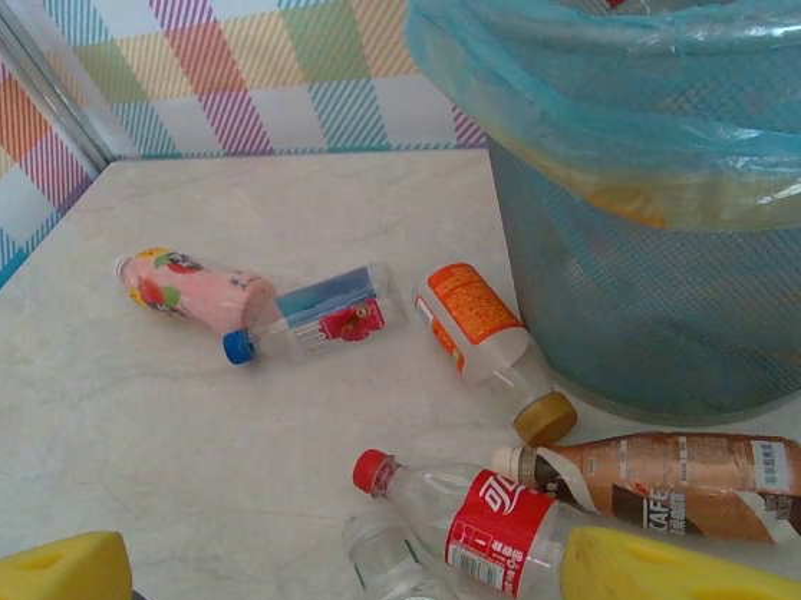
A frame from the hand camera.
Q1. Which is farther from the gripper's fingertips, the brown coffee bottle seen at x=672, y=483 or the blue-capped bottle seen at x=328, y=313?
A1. the blue-capped bottle

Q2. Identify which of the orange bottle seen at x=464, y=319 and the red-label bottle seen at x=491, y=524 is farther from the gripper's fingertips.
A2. the orange bottle

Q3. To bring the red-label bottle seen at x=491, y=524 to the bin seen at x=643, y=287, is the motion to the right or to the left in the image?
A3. right

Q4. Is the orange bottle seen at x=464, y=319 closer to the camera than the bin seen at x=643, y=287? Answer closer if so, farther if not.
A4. farther

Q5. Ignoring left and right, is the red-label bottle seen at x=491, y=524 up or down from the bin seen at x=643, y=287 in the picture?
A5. down

